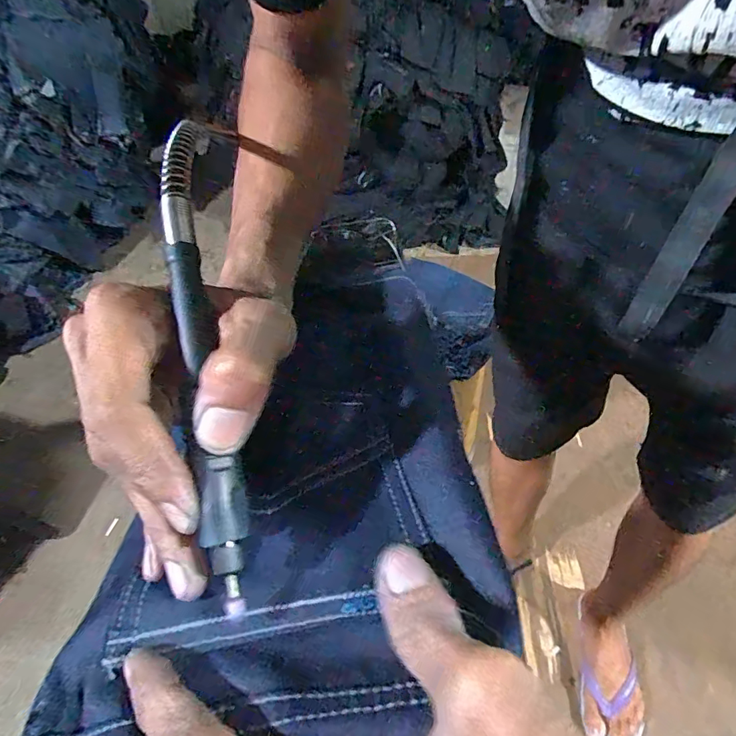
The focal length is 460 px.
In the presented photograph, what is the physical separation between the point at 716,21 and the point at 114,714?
0.379 metres

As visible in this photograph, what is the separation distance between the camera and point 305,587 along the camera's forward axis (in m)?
0.180

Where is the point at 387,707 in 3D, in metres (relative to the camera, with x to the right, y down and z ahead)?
(0.006, 0.106, 0.143)

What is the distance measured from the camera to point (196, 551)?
0.581ft

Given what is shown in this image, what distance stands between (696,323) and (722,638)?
0.904m

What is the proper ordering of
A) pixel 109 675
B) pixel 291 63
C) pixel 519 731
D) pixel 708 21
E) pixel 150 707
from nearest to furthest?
pixel 519 731 < pixel 150 707 < pixel 109 675 < pixel 708 21 < pixel 291 63

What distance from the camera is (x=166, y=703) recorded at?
0.484 ft

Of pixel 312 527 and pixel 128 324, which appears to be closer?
pixel 128 324

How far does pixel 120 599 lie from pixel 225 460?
3.08 inches

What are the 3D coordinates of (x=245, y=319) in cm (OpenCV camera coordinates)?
(-4.6, -1.8, 17.3)

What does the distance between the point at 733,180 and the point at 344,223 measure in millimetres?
267

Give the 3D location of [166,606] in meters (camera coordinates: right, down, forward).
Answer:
(-0.078, 0.093, 0.179)

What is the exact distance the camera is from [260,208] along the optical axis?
28.2cm

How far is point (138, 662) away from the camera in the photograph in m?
0.165

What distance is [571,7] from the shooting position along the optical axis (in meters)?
0.252

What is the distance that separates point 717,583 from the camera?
100.8cm

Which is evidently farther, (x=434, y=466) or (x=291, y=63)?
(x=291, y=63)

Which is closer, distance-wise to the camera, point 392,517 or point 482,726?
point 482,726

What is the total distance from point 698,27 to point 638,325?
0.215 m

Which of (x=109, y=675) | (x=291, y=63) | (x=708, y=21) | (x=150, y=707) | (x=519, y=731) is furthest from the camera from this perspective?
(x=291, y=63)

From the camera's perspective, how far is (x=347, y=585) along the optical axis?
17.7 cm

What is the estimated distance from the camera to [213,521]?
0.164m

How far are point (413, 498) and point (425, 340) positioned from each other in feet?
0.389
